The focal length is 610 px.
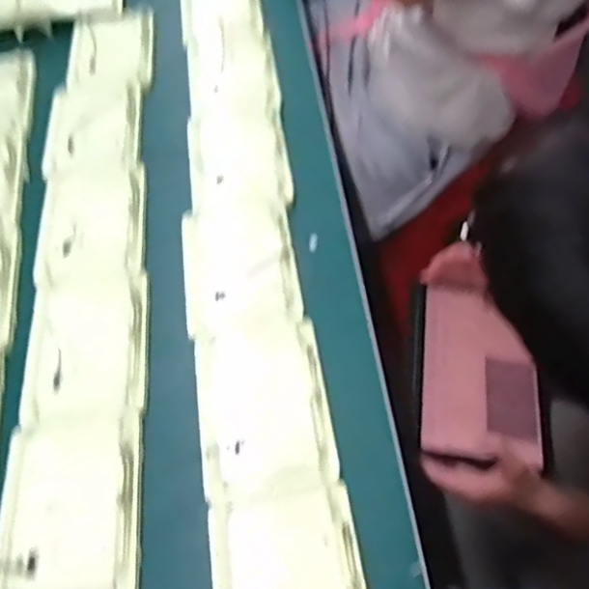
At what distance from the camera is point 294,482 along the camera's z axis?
1.418ft

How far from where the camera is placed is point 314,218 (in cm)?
57.2

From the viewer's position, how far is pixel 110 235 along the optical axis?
0.560 m

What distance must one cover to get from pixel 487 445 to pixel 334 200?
34.2 centimetres

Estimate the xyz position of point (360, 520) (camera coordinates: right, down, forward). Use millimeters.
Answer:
(46, 156, 418)

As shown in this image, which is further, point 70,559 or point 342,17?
point 342,17

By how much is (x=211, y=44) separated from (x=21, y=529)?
1.786ft

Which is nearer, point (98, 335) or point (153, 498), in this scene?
point (153, 498)

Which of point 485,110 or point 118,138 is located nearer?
point 118,138

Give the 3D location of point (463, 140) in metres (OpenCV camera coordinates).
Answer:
(0.241, -0.219, 0.863)

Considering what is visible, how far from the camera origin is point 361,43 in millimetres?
955

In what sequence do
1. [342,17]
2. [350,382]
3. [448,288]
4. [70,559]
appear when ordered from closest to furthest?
[70,559], [350,382], [448,288], [342,17]

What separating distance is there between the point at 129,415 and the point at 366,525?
0.637 ft

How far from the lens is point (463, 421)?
728 mm

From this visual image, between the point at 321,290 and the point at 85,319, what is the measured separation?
20.3cm

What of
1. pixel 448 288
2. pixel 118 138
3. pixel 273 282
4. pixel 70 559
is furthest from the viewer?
pixel 448 288

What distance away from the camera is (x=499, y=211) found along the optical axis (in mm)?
427

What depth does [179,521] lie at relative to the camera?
1.431ft

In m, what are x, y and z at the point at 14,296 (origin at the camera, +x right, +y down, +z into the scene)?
(-0.248, 0.002, 0.539)

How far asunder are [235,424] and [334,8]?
78.3 centimetres

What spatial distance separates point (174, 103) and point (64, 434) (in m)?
0.380

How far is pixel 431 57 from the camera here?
79.3 cm

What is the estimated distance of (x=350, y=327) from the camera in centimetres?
50.4
